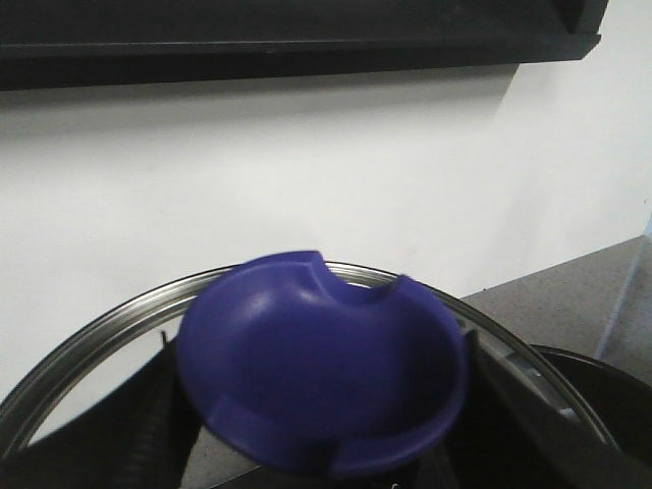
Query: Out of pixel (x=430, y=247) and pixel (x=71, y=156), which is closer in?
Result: Pixel (x=71, y=156)
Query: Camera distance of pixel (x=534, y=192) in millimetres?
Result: 606 millimetres
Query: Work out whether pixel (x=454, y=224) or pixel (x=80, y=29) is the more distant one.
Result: Pixel (x=454, y=224)
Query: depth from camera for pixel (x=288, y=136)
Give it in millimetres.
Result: 402 millimetres
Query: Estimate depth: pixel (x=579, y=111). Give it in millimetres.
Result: 580 millimetres
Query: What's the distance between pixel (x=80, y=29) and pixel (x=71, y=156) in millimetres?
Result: 101 millimetres
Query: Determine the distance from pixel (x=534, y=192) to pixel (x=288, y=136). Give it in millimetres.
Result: 347 millimetres
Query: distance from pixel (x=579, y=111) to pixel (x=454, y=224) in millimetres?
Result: 196 millimetres
